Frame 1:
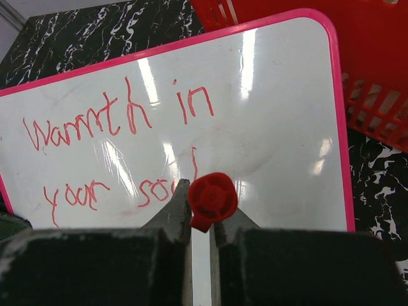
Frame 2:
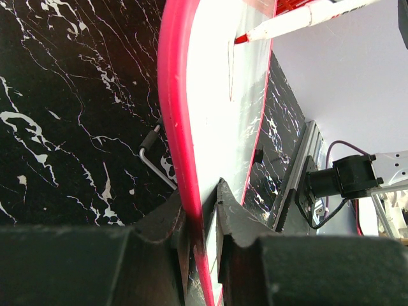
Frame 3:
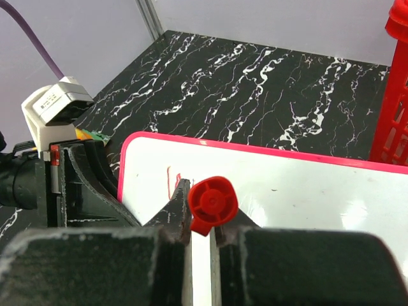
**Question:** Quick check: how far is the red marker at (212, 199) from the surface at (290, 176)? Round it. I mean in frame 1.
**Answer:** Approximately 14 cm.

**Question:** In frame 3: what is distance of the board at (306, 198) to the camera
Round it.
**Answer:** Approximately 21 cm.

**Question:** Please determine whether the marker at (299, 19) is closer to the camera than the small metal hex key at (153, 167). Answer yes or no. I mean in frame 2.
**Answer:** Yes.

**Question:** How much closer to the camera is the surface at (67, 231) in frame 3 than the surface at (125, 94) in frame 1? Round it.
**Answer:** 18 cm.

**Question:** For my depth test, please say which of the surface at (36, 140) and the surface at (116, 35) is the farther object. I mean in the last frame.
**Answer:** The surface at (116, 35).

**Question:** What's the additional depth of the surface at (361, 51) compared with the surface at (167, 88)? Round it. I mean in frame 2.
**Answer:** Approximately 60 cm.

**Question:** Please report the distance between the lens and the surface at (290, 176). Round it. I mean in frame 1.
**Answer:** Approximately 20 cm.

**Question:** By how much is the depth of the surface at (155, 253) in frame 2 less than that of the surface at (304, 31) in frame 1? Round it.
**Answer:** 13 cm.

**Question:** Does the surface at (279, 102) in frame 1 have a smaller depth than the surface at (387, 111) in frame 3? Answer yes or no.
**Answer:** Yes.

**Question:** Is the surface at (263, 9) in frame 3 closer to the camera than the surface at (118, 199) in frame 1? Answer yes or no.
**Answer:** No.

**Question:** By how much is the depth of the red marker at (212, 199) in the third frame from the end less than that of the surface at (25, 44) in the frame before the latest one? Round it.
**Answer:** 13 cm.

